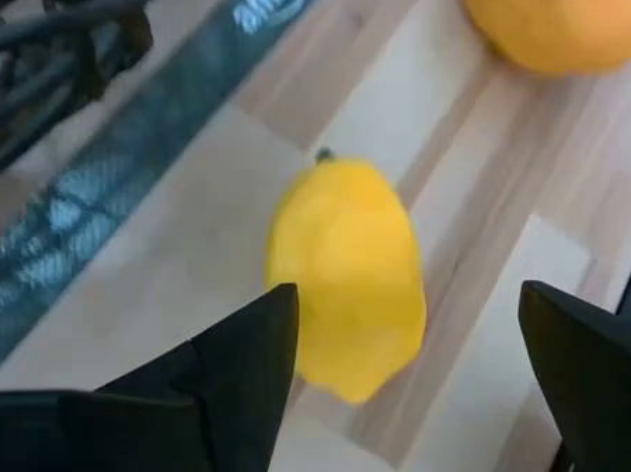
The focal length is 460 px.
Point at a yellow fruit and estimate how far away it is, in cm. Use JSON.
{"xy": [342, 243], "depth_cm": 12.1}
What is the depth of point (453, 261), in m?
0.172
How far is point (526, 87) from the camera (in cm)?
19.6
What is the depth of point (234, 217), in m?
0.153
